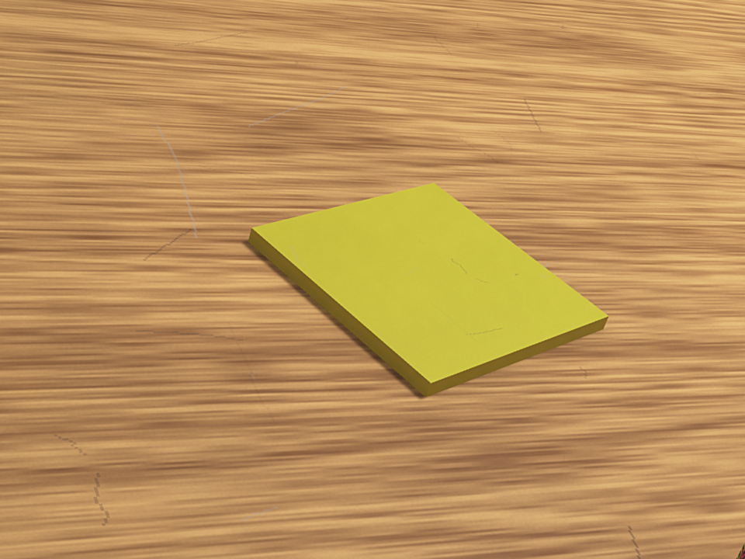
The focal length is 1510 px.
As far as I can tell, the tile seen at <427, 285> is 39 centimetres from the camera.
The range from the camera to the spot at pixel <301, 223> is 40 centimetres.
The distance between the lens and the spot at pixel <109, 78> is 45 centimetres.
